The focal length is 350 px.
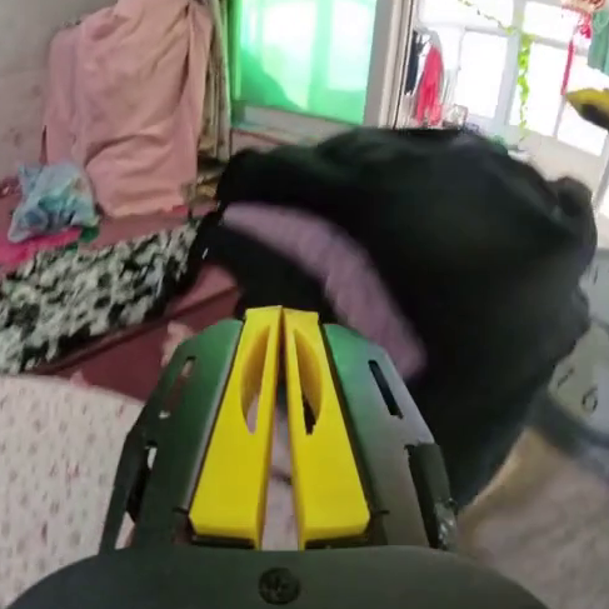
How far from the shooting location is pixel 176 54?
1385 millimetres

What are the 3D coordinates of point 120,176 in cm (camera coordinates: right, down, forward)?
(-83.9, -59.6, 143.1)

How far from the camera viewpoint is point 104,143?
4.623 ft

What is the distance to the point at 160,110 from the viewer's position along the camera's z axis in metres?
1.451

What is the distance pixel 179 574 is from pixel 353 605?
2.8 cm

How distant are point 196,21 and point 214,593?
6.660 feet

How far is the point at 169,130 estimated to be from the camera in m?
1.490

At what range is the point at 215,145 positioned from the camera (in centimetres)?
157.6

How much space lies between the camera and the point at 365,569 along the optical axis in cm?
4.7

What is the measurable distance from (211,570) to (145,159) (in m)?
1.750

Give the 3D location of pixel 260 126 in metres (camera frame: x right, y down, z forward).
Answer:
(-0.189, -0.803, 1.474)

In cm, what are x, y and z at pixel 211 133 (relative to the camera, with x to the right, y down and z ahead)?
(-43.8, -83.3, 156.0)

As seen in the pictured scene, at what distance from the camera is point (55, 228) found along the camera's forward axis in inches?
52.10

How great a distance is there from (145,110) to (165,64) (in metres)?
0.249

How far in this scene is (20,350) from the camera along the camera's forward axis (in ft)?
2.413

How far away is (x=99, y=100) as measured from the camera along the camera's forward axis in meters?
1.311
